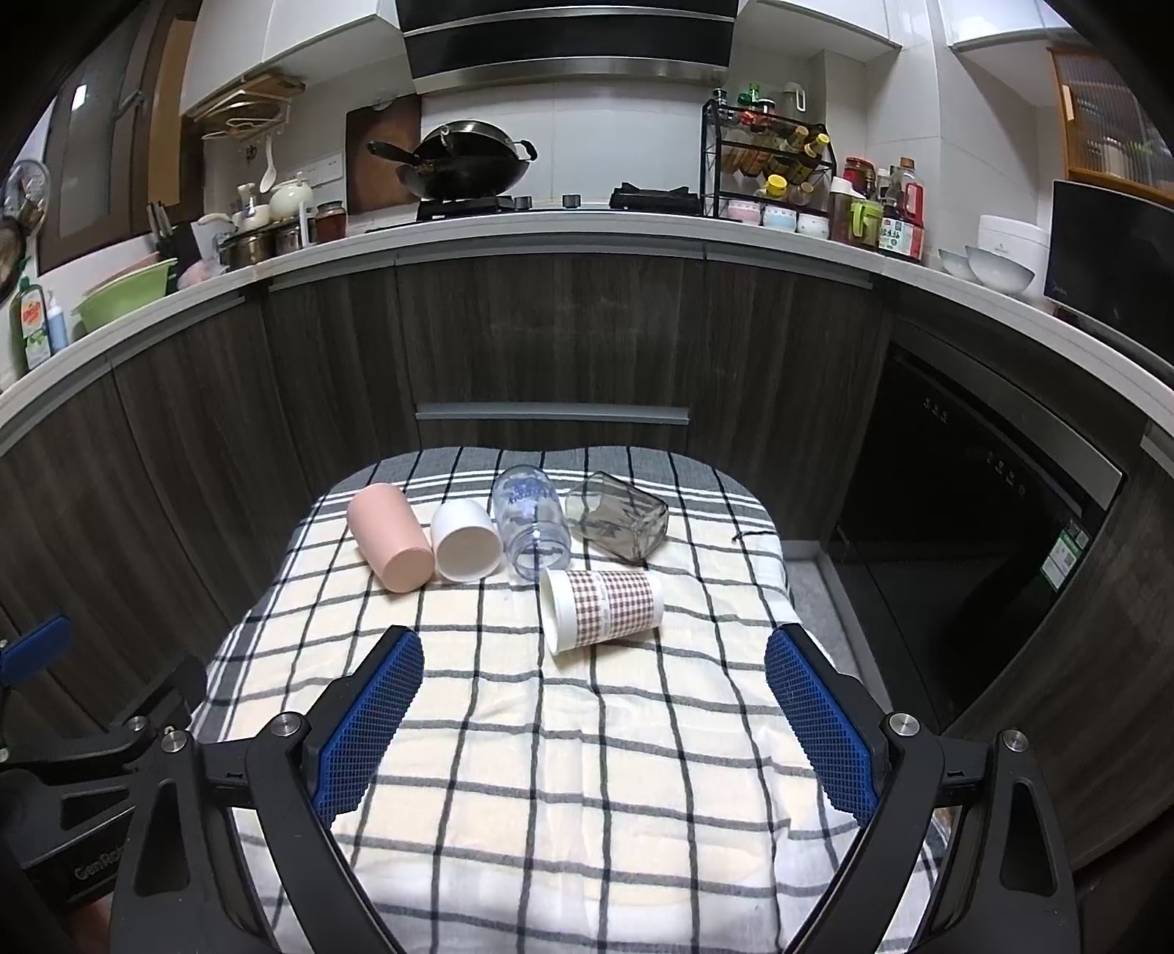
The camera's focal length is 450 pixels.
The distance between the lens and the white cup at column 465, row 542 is 41.5 cm.
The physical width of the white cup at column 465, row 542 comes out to 6.4 cm.
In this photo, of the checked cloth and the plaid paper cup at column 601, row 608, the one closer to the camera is the checked cloth.
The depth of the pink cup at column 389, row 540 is 39.9 cm.
